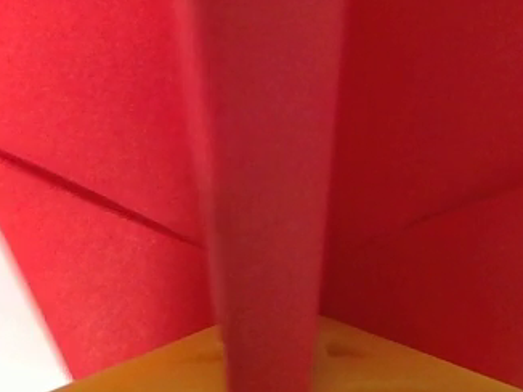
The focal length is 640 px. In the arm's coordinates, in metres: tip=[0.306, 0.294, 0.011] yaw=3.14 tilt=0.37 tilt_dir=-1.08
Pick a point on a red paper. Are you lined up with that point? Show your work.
Red paper: at (470, 95)
Going straight down, the gripper lands at: (275, 350)
Error right in the picture ≈ 0.027 m
Error up in the picture ≈ 0.038 m
Picture right, in the arm's axes = (cos(yaw), sin(yaw)) = (cos(3.14), sin(3.14)) = (-1.000, 0.002)
Picture up, in the arm's axes = (-sin(yaw), cos(yaw)) = (-0.002, -1.000)
Move = error right × picture right + error up × picture up = 0.027 × (-1.000, 0.002) + 0.038 × (-0.002, -1.000) = (-0.027, -0.038) m
Target = tip + move = (0.306, 0.294) + (-0.027, -0.038) = (0.279, 0.256) m
Length of the move = √((-0.027)² + (-0.038)²) = 0.047 m
Lined up (within 0.02 m)? 0.047 ≥ 0.02, so no
